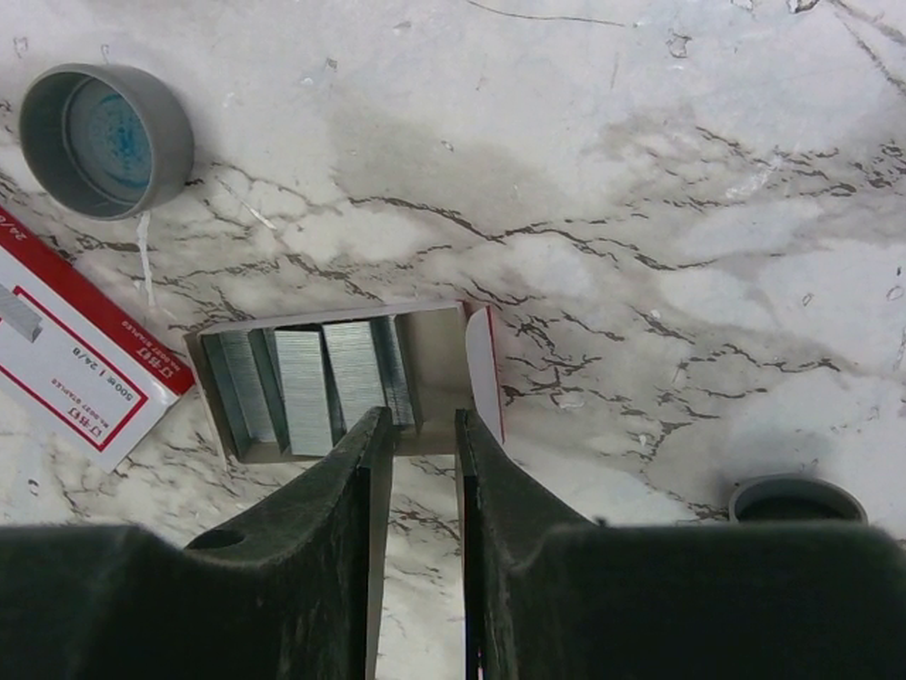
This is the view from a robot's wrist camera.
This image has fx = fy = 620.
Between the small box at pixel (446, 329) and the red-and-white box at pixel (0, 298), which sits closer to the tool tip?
The closer one is the small box.
